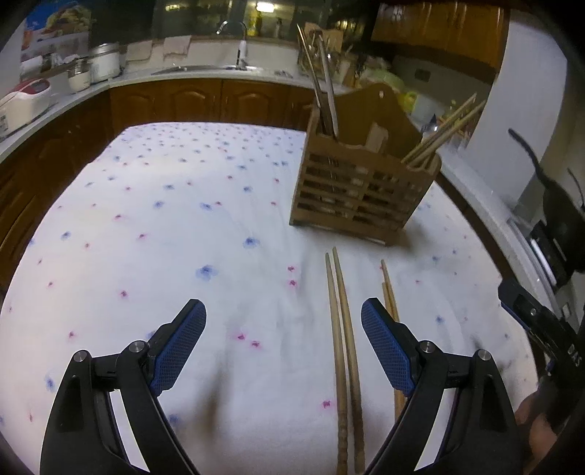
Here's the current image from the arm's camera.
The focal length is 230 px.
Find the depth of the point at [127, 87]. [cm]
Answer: Estimated at 80.2 cm.
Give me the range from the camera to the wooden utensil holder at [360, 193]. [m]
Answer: The camera is 0.227 m from the wooden utensil holder at [360, 193].
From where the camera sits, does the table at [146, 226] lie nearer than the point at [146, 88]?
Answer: Yes.
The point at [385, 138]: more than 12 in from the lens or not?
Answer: No.
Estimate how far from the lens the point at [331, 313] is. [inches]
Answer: Estimated at 7.8 in.
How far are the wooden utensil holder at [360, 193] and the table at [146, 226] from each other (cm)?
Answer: Just about 24.0 cm.
